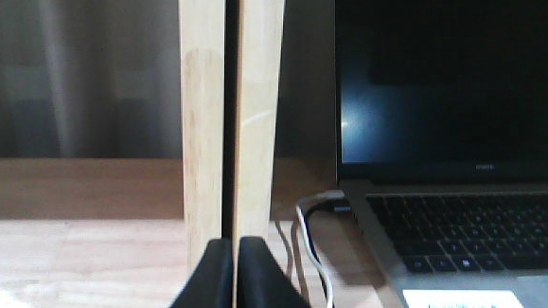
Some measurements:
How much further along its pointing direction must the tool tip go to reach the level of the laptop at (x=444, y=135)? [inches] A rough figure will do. about 14 inches
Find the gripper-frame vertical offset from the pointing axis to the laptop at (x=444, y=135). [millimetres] down: 88 millimetres
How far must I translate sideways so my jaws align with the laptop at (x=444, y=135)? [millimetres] right: 220 millimetres
